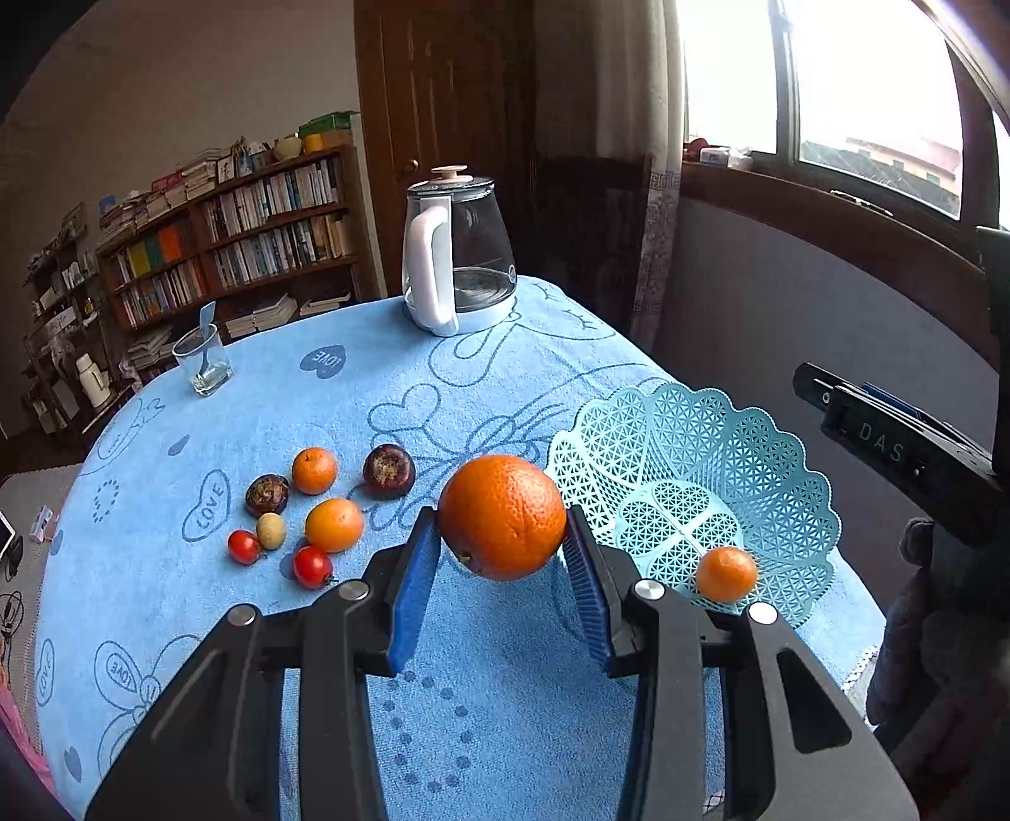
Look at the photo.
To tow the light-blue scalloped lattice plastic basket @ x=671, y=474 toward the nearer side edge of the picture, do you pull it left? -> no
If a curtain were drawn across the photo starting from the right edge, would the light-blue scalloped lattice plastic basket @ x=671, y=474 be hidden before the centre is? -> yes
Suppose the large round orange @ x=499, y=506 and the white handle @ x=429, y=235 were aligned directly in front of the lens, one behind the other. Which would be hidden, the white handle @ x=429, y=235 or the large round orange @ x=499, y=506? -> the white handle
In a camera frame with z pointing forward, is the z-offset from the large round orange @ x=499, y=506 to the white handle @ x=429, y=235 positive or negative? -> positive
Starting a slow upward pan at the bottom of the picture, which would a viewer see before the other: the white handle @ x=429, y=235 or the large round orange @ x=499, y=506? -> the large round orange
